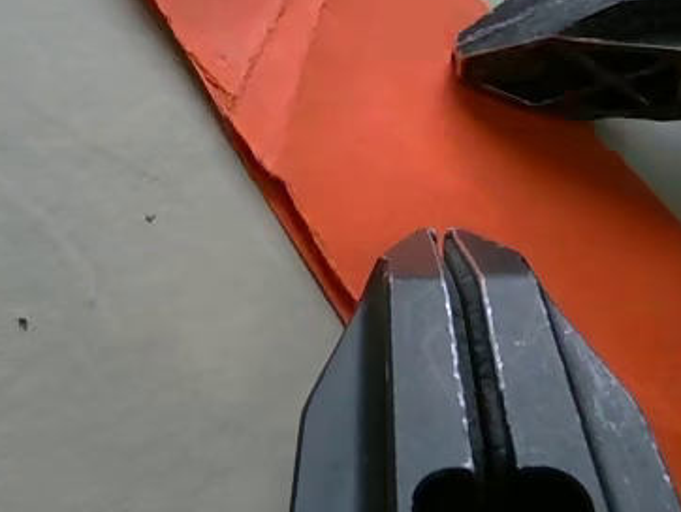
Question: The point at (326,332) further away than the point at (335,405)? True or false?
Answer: True.

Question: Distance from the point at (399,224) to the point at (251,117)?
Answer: Roughly 0.027 m in a straight line.

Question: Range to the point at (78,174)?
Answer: 0.098 m from the camera.

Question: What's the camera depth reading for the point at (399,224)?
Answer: It's 0.111 m away.

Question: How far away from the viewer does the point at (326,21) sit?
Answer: The camera is 0.129 m from the point at (326,21).

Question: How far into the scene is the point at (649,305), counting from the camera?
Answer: Close to 0.121 m.

